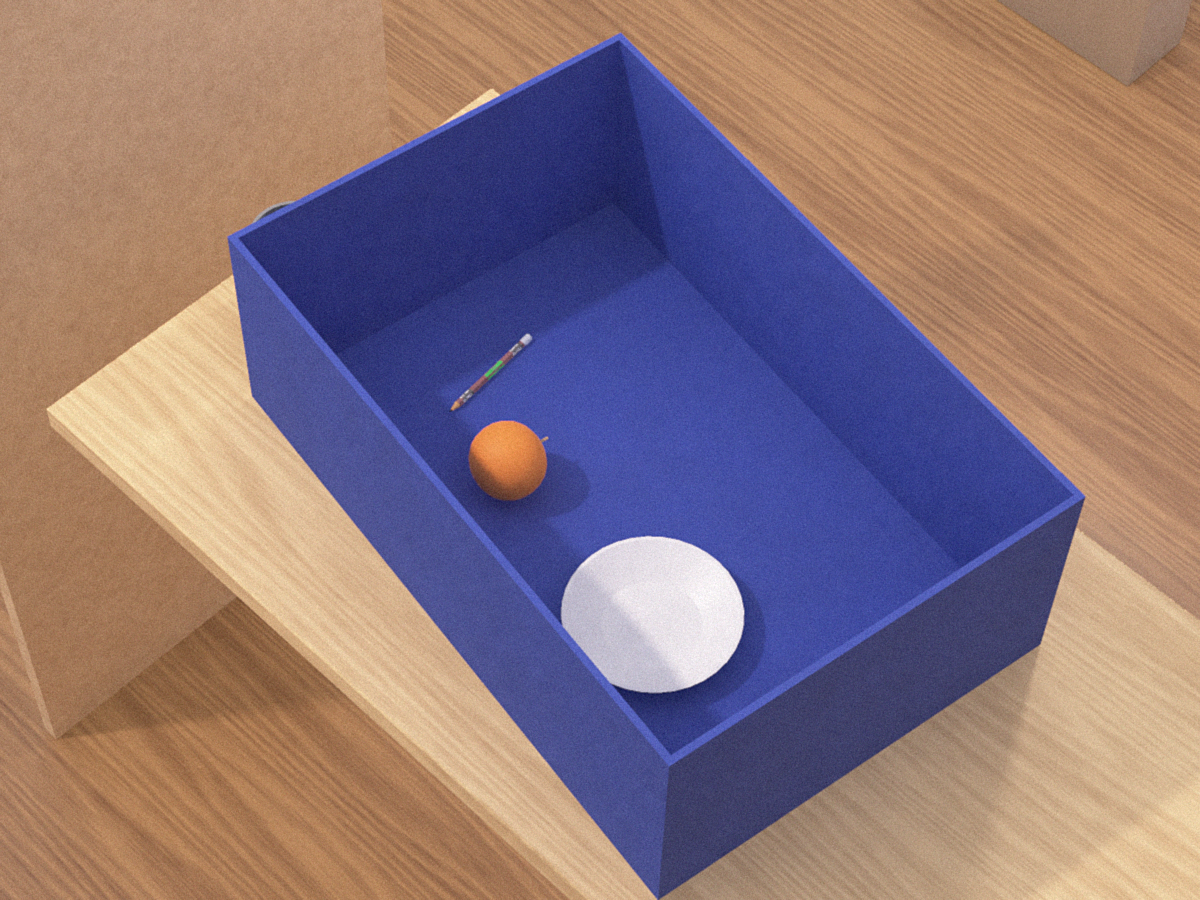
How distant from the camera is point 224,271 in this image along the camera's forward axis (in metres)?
2.686

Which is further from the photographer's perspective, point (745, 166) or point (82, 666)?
point (82, 666)

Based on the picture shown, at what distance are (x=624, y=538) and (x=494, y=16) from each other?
1.641m

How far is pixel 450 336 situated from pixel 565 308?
4.28 inches

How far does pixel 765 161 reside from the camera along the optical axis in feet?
11.639

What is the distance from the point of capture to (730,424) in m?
2.290

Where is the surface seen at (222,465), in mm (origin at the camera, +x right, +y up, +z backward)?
(-328, -13, -2259)

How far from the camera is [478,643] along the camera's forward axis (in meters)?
2.092

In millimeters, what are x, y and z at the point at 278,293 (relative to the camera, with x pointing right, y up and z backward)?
(-259, 126, -2089)

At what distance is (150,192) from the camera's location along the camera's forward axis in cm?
250.8

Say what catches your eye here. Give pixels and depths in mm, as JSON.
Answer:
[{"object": "pencil", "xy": [491, 372], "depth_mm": 2309}]

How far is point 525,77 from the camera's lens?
3.629 m

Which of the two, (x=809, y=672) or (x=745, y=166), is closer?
(x=809, y=672)

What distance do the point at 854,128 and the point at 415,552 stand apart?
1.641 m

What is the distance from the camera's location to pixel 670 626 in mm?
2164

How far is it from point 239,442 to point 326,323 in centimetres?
12.9

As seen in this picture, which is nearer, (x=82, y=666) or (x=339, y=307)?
(x=339, y=307)

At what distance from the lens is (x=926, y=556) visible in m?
2.213
